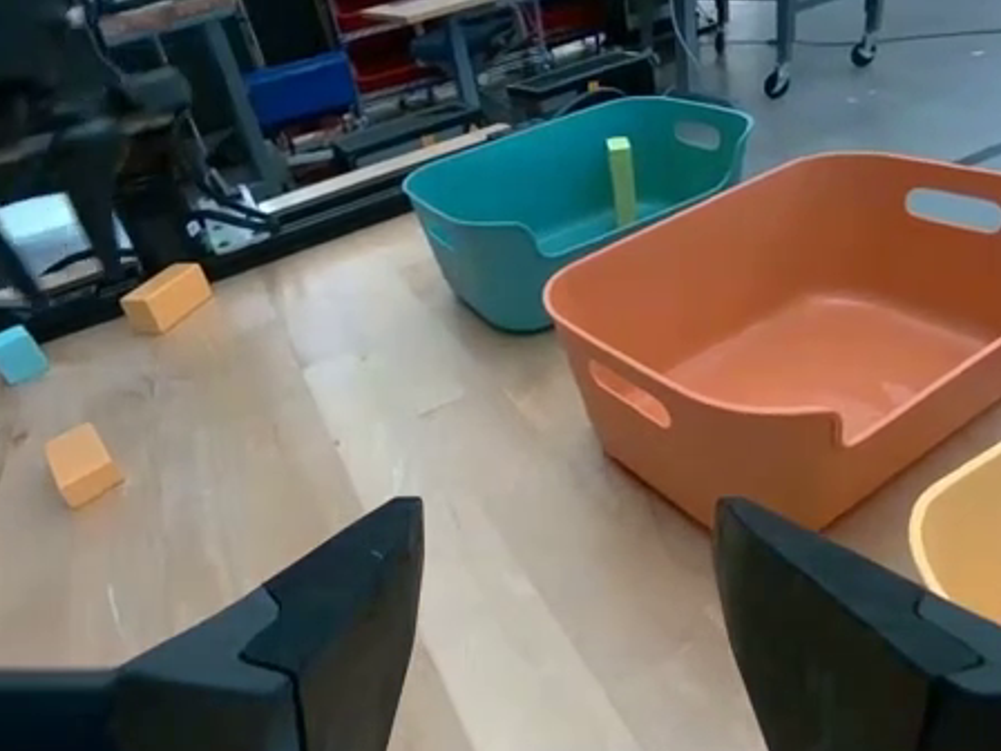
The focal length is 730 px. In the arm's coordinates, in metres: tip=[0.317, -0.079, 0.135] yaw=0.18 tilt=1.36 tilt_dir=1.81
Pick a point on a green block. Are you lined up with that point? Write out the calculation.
Green block: at (622, 177)
Going straight down, the gripper lands: below the picture
Offset right in the picture ≈ 0.051 m
Offset up in the picture ≈ 0.421 m
Picture right, in the arm's axes = (cos(yaw), sin(yaw)) = (cos(0.18), sin(0.18)) = (0.984, 0.179)
Picture up, in the arm's axes = (-sin(yaw), cos(yaw)) = (-0.179, 0.984)
Move = offset right × picture right + offset up × picture up = 0.051 × (0.984, 0.179) + 0.421 × (-0.179, 0.984) = (-0.025, 0.423) m
Goal = tip + move = (0.317, -0.079) + (-0.025, 0.423) = (0.292, 0.344) m
Distance to move = √((-0.025)² + 0.423²) = 0.424 m
Lined up (within 0.02 m)? 0.424 ≥ 0.02, so no
